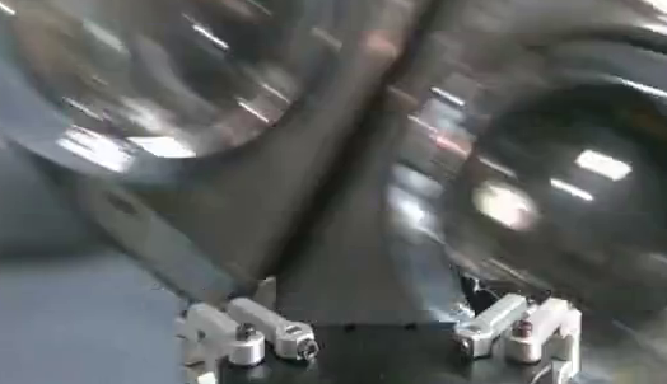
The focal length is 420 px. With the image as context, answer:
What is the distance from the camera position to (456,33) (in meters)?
0.711

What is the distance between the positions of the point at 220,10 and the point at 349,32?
0.870 ft

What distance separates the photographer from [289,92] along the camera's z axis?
0.811m

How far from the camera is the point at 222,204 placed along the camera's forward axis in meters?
0.887

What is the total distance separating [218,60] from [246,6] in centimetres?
11.8

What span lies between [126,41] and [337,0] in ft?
1.476

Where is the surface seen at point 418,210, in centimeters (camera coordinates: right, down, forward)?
(15.7, 3.4, 77.5)

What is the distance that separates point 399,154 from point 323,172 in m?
0.147

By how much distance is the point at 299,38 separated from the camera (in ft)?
2.590

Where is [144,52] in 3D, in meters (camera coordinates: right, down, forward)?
(-0.384, -0.284, 0.869)

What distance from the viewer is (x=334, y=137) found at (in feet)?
2.611

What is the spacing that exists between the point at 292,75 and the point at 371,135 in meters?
0.191

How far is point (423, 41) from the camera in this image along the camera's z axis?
73.6 cm

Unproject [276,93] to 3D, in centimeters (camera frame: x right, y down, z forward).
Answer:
(-10.9, -19.1, 82.1)

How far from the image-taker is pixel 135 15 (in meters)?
0.851

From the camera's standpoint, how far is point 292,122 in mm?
818

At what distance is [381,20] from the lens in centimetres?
72.9

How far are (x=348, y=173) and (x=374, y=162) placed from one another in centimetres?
5.6
